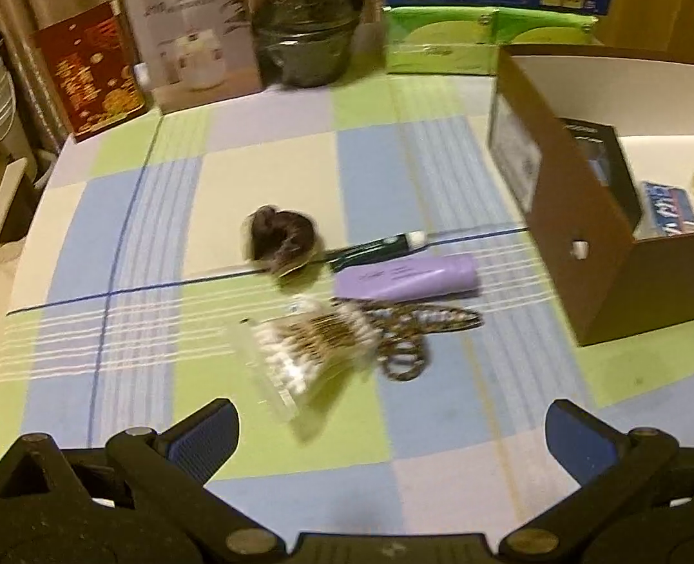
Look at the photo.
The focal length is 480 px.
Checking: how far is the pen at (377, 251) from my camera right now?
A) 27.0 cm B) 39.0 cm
B
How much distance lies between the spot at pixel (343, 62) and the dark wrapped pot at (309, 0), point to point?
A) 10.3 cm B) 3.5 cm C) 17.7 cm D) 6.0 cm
A
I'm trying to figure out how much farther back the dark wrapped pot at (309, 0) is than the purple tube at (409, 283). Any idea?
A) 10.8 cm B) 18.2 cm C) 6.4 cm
A
